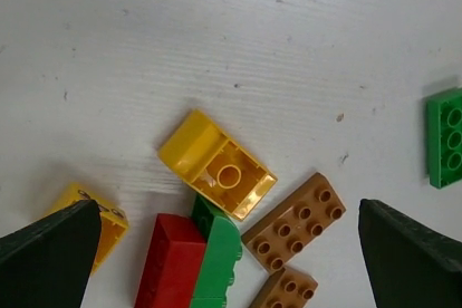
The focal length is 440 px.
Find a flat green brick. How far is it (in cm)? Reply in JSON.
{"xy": [451, 136], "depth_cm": 29.4}
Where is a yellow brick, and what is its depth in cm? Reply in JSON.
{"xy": [215, 165], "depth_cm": 22.1}
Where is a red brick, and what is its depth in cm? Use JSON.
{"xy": [171, 278], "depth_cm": 21.8}
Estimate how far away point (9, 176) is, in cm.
20.4
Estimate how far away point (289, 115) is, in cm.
24.9
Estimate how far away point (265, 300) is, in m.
0.277
